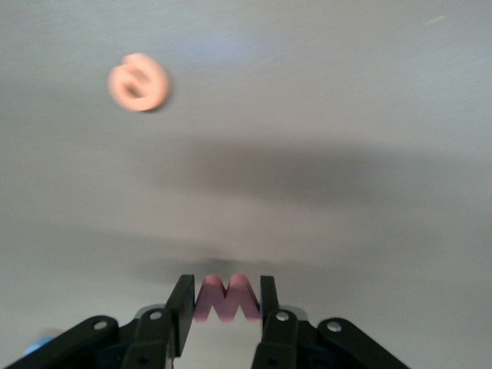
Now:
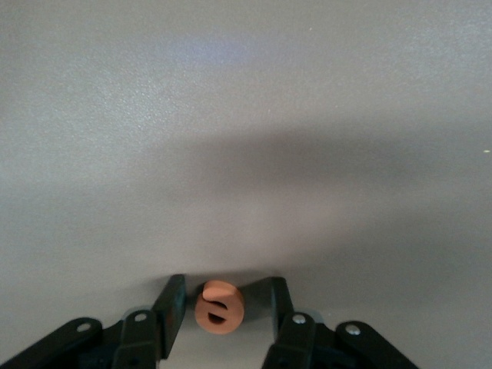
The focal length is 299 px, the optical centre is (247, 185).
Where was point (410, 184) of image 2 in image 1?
[360, 28]
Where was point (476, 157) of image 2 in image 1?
[426, 23]
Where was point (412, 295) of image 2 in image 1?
[324, 143]
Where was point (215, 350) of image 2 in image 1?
[124, 137]
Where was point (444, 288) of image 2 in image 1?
[354, 146]
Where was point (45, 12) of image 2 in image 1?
out of view
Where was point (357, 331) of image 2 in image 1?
on the gripper
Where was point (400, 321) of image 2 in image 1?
[306, 165]
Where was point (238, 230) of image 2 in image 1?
[184, 12]
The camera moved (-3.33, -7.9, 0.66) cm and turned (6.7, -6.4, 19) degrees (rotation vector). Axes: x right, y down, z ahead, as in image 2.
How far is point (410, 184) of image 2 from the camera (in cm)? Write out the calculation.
Same point in image 1: (360, 28)
Lens distortion: small
Without the rotation = (360, 28) rotated by (-6.7, 6.4, -19) degrees = (340, 32)
Disparity in y = 32 − 184 = -152 px
Pixels from centre = 32 − 185 = -153 px
Depth = (focal length × move down − pixels from centre × move ahead) ÷ disparity = (299 × (-7.9) − (-153) × 0.66) ÷ (-152) = (-2362.1 − (-100.98)) ÷ (-152) = -2261.12 ÷ (-152) = 14.9 cm
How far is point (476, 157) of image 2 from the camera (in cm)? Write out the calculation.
Same point in image 1: (426, 23)
Lens distortion: small
Without the rotation = (426, 23) rotated by (-6.7, 6.4, -19) degrees = (401, 3)
Disparity in y = 3 − 157 = -154 px
Pixels from centre = 3 − 185 = -182 px
Depth = (focal length × move down − pixels from centre × move ahead) ÷ disparity = (299 × (-7.9) − (-182) × 0.66) ÷ (-154) = (-2362.1 − (-120.12)) ÷ (-154) = -2241.98 ÷ (-154) = 14.6 cm
